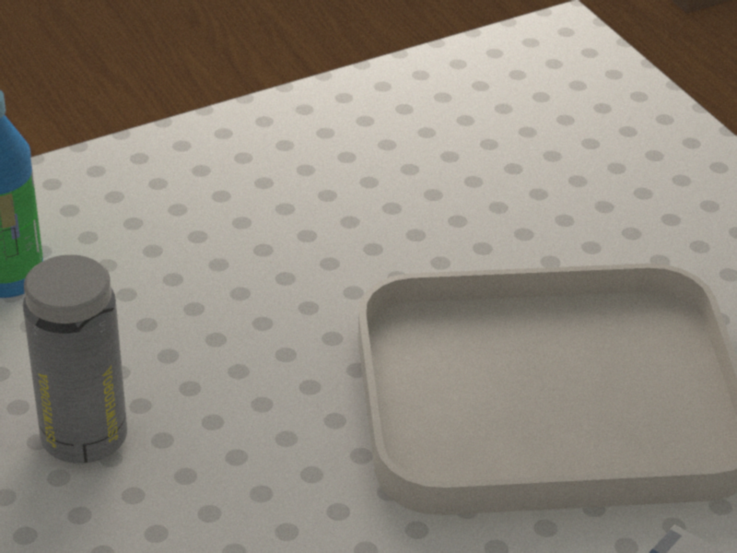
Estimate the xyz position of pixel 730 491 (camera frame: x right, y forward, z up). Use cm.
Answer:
(25.4, 129.8, -15.1)

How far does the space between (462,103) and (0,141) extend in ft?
1.531

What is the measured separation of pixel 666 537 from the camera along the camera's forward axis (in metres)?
1.180

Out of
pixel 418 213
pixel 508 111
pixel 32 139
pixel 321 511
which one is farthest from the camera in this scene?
pixel 32 139

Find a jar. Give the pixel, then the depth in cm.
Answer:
(75,358), 124.0 cm

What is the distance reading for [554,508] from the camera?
1.288 meters

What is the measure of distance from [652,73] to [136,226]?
1.678 ft

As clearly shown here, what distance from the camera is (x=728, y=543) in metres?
1.268

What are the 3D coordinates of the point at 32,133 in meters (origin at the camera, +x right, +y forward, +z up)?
(-0.492, 2.704, 0.210)

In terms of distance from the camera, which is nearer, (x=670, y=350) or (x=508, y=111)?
(x=670, y=350)

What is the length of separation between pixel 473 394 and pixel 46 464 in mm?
316

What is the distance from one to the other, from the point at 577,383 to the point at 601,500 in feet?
0.397

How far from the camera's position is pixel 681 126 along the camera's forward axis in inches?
64.62

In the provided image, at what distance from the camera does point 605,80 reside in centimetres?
169.4

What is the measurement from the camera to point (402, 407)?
135.8 cm

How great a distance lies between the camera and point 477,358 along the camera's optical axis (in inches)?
55.13

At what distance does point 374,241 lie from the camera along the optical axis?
150.9 cm

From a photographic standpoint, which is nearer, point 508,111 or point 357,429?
point 357,429
